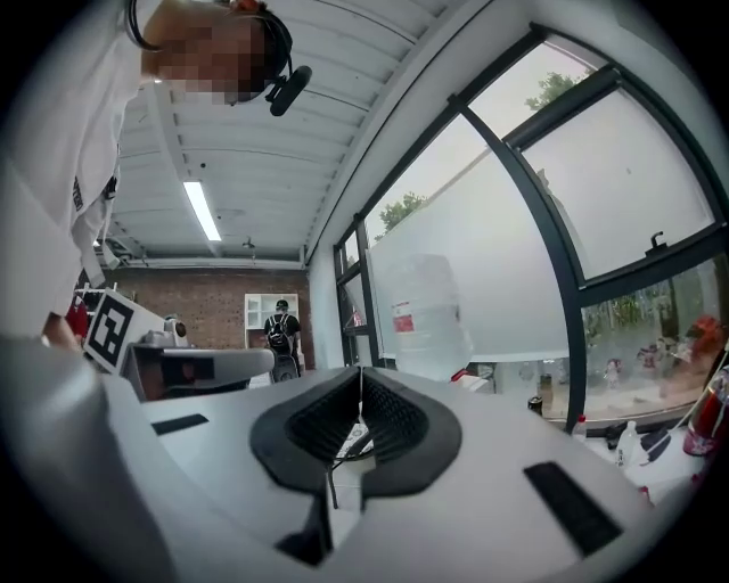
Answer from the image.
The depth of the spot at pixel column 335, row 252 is 3.02 m.
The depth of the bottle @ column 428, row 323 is 0.52 m.
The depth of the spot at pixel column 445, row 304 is 0.51 m.
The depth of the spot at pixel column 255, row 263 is 3.05 m.
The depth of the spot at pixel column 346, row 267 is 2.86 m.
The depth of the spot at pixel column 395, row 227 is 1.62 m.
